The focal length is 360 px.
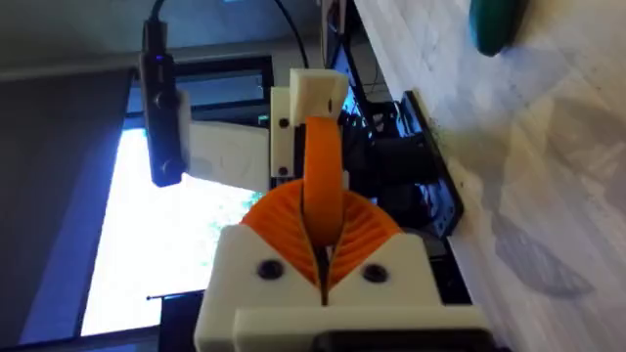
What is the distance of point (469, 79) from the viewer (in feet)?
1.135

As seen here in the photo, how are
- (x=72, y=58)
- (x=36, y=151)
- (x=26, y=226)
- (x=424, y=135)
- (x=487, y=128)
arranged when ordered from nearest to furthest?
(x=487, y=128)
(x=424, y=135)
(x=26, y=226)
(x=36, y=151)
(x=72, y=58)

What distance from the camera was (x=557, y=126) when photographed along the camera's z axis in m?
0.243

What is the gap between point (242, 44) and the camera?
3190mm

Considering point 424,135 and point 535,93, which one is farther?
point 424,135

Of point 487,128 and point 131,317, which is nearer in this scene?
point 487,128

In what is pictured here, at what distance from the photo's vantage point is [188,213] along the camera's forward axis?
264.9 centimetres

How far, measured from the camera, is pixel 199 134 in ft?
1.095

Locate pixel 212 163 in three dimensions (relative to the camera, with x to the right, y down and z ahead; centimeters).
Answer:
(-9.8, -0.7, 33.6)

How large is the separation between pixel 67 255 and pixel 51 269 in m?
0.119

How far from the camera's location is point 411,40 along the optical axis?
1.587 feet

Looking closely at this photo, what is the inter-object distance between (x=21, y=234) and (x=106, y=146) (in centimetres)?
81.2

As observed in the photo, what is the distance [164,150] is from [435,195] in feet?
1.007

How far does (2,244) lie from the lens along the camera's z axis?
2386 millimetres

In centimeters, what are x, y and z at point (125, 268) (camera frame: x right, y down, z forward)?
(-129.8, 66.1, 242.2)

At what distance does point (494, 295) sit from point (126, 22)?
3232mm

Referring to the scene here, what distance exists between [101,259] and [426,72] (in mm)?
2663

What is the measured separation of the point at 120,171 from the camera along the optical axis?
9.025 feet

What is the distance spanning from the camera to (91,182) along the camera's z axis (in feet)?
8.684

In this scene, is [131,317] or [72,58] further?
[72,58]

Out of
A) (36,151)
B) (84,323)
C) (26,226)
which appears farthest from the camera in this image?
(36,151)

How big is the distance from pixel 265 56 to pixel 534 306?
3.205 metres

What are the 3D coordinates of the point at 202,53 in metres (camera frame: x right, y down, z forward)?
(-0.998, -1.031, 3.125)
